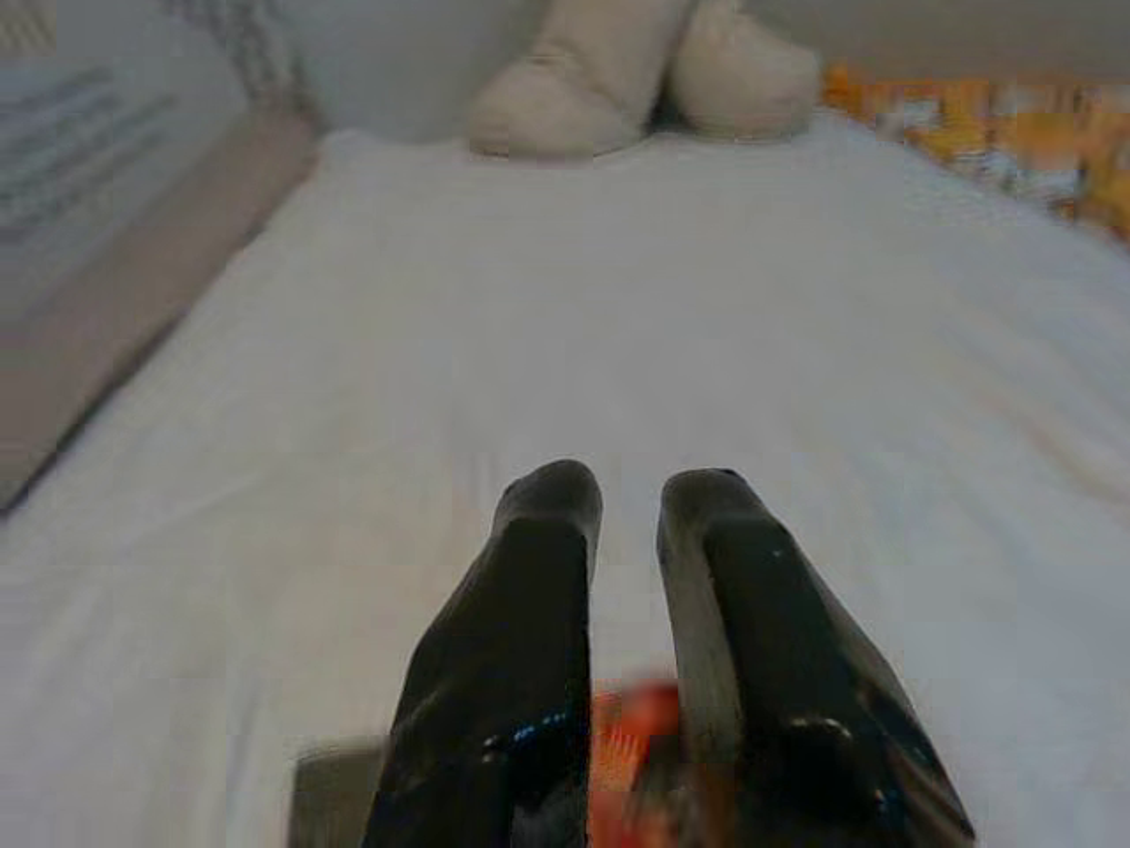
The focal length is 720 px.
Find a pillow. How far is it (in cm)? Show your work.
Position in the image: (744, 83)
Edge pixels: (679, 46), (812, 112)
Apparent span = √((812 − 679)² + (112 − 46)²) = 148 px
Actual span ≈ 18.9 cm
Distance = focal length × actual span / apparent span = 720 × 18.9 / 148 = 91.9 cm
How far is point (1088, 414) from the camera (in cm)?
41.1
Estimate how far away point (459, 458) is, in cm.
40.8
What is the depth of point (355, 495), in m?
0.386
